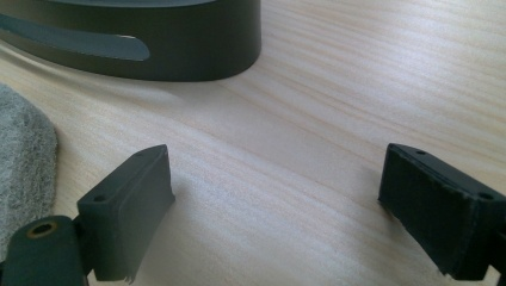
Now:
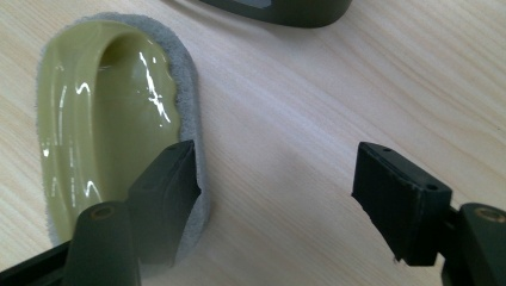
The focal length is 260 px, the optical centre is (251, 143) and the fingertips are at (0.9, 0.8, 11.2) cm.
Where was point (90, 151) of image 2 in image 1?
out of view
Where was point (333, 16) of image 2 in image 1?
[236, 60]
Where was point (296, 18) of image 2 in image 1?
[192, 70]
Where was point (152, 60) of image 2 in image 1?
out of view
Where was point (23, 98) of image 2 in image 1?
out of view
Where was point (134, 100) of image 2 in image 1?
out of view
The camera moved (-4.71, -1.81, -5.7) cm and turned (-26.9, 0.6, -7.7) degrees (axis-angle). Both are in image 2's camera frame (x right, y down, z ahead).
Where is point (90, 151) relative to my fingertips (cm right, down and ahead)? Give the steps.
In image 1: out of view, so can't triangulate
Depth by eye ≈ 10.0 cm
Right of the camera = (x − centre x) × depth ÷ focal length = (90 − 251) × 10.0 ÷ 260 = -6.2 cm
Down from the camera = (y − centre y) × depth ÷ focal length = (151 − 143) × 10.0 ÷ 260 = 0.3 cm
From the fingertips = (right, down, depth) − fingertips = (-6.2, 0.3, 10.0) − (0.9, 0.8, 11.2) = (-7.1, -0.5, -1.2) cm
Between the fingers? no
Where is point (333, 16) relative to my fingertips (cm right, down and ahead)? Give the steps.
In image 1: (236, 60)
Lens distortion: small
Without the rotation = (236, 60) rotated by (26.9, -0.6, 7.7) degrees = (253, -115)
Disparity in y = -115 − 16 = -131 px
Pixels from centre = -115 − 143 = -258 px
Depth = (focal length × move down − pixels from centre × move ahead) ÷ disparity = (260 × (-1.81) − (-258) × (-5.7)) ÷ (-131) = (-470.6 − 1470.6) ÷ (-131) = -1941.2 ÷ (-131) = 14.8 cm
Right of the camera = (x − centre x) × depth ÷ focal length = (333 − 251) × 14.8 ÷ 260 = 4.7 cm
Down from the camera = (y − centre y) × depth ÷ focal length = (16 − 143) × 14.8 ÷ 260 = -7.2 cm
From the fingertips = (right, down, depth) − fingertips = (4.7, -7.2, 14.8) − (0.9, 0.8, 11.2) = (3.8, -8.0, 3.6) cm
Between the fingers? no
